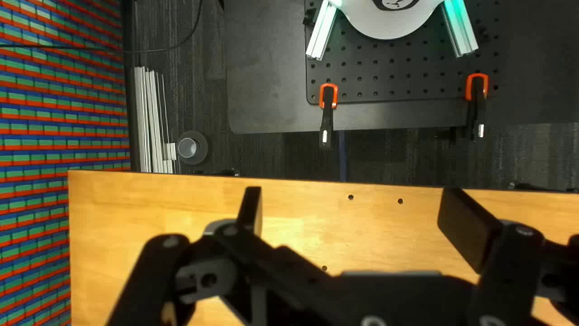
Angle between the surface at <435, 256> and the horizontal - 0 degrees
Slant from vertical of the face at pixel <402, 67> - 88 degrees
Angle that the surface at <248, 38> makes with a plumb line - 88 degrees
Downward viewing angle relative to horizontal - 78 degrees
